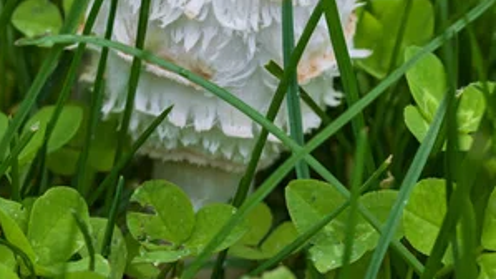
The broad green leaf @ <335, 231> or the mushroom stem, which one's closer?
broad green leaf

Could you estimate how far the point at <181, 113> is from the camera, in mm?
317

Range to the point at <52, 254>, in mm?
292

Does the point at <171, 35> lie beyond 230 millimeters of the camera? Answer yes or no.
yes

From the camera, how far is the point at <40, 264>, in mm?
292

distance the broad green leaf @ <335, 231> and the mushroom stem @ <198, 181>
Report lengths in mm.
51

